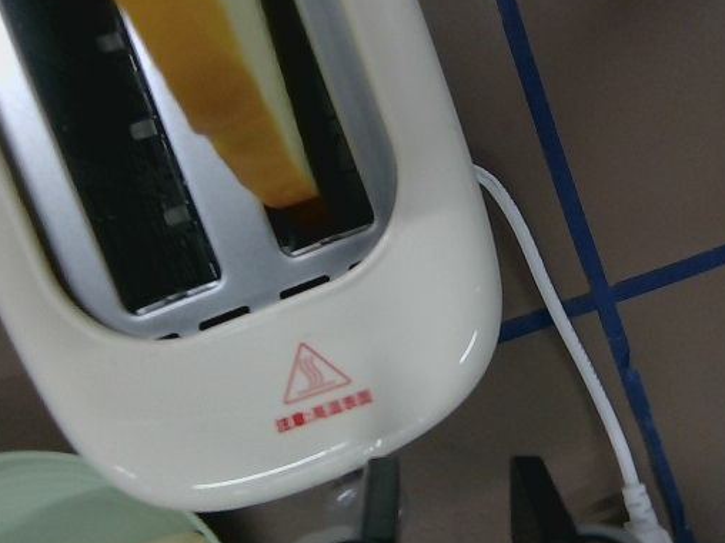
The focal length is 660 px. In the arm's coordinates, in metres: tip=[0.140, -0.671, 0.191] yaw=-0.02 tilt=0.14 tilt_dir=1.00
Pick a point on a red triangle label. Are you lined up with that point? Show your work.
Red triangle label: pixel (320, 381)
Going straight down, the gripper lands at: (404, 379)
Error right in the image ≈ -0.035 m
Error up in the image ≈ 0.025 m
Image right, in the arm's axes = (cos(yaw), sin(yaw)) = (cos(-0.02), sin(-0.02)) = (1.000, -0.020)
Image up, in the arm's axes = (-sin(yaw), cos(yaw)) = (0.020, 1.000)
Move = error right × image right + error up × image up = -0.035 × (1.000, -0.020) + 0.025 × (0.020, 1.000) = (-0.035, 0.026) m
Target = tip + move = (0.140, -0.671) + (-0.035, 0.026) = (0.105, -0.645) m
Length of the move = √((-0.035)² + 0.026²) = 0.044 m
Lined up (within 0.02 m)? 0.044 ≥ 0.02, so no
